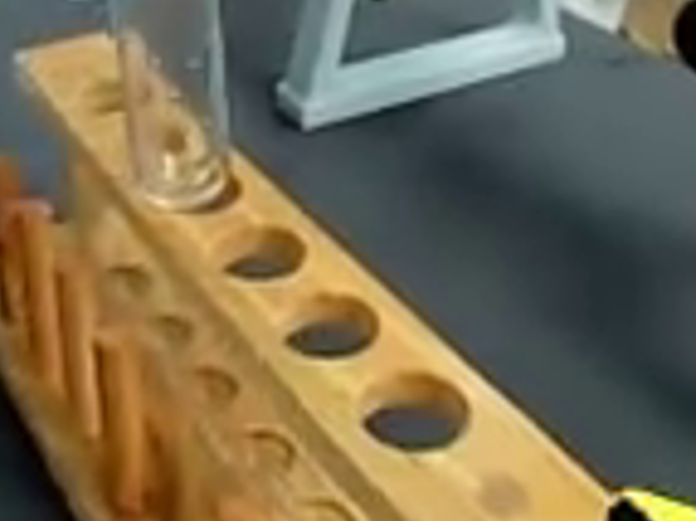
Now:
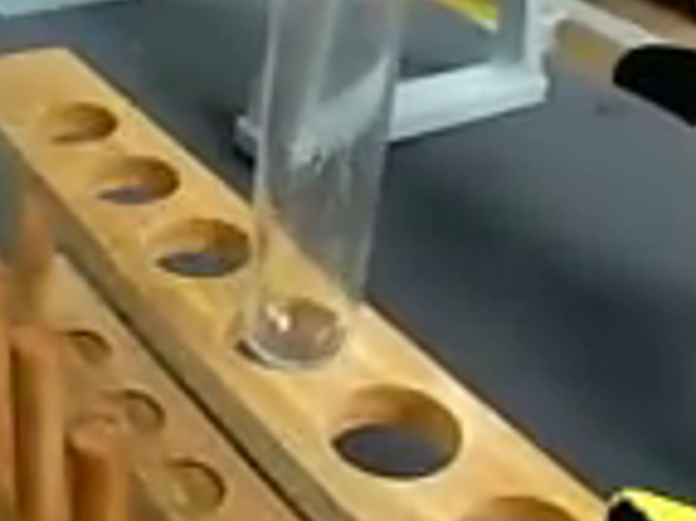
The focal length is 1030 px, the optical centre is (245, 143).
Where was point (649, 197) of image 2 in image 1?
[661, 149]
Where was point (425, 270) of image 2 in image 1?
[433, 223]
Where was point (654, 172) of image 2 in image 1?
[665, 125]
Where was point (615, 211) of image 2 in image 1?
[616, 157]
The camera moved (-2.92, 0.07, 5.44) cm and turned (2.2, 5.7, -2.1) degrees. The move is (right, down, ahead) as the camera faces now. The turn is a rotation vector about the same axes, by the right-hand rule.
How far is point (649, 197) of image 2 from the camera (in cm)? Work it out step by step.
In image 1: (661, 149)
Lens distortion: too large to triangulate
Depth ≈ 41.2 cm
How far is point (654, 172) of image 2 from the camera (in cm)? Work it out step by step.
In image 1: (665, 125)
Lens distortion: too large to triangulate
Depth ≈ 43.3 cm
